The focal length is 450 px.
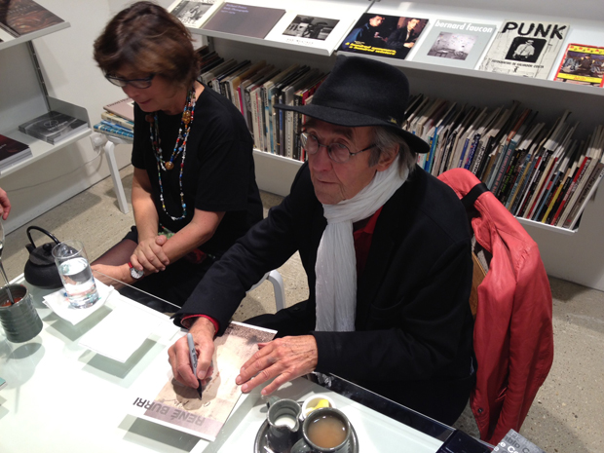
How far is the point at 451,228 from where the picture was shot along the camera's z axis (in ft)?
3.36

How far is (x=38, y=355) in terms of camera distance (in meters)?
1.08

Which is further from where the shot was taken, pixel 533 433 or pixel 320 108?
pixel 533 433

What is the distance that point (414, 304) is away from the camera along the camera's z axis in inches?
40.8

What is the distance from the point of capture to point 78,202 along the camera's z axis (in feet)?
9.82

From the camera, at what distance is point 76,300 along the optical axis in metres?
1.17

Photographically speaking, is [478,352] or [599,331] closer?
[478,352]

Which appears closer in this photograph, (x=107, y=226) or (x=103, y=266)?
(x=103, y=266)

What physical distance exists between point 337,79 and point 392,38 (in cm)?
118

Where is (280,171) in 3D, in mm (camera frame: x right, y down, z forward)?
(-143, -357, 2926)

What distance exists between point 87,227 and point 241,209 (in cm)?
169

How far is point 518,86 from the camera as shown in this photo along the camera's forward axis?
6.68ft

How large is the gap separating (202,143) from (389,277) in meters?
0.76

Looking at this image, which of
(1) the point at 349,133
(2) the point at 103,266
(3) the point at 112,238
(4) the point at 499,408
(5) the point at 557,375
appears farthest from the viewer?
(3) the point at 112,238

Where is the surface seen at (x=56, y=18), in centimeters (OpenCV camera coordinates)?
(-121, -103, 221)

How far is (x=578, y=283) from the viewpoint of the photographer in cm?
234

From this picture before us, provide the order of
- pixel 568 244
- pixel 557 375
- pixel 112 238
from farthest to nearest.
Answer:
1. pixel 112 238
2. pixel 568 244
3. pixel 557 375

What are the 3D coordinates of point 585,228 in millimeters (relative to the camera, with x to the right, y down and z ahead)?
(1370, 9, 2166)

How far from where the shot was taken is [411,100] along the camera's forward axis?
2.22 meters

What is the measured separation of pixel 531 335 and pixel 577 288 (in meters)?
1.53

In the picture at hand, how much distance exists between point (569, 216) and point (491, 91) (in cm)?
67

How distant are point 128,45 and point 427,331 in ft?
3.66

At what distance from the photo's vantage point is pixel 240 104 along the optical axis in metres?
2.49
